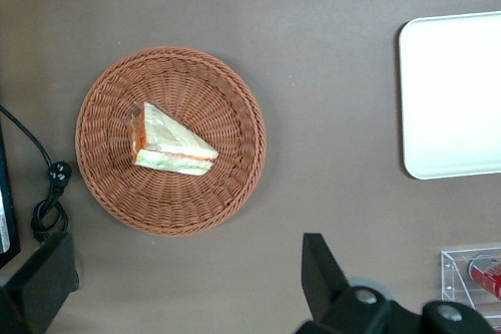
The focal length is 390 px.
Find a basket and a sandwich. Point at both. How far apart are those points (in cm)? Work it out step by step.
Basket: at (103, 175), depth ≈ 62.2 cm
Sandwich: at (169, 142), depth ≈ 54.8 cm
Gap in the image plane ≈ 12.9 cm
Depth gap = 62.2 - 54.8 = 7.4 cm
Total distance = sqrt(gap in the image plane^2 + depth gap^2) = sqrt(12.9^2 + 7.4^2) = 14.9 cm
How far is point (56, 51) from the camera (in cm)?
63.3
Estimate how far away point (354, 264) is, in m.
0.671
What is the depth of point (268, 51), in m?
0.634
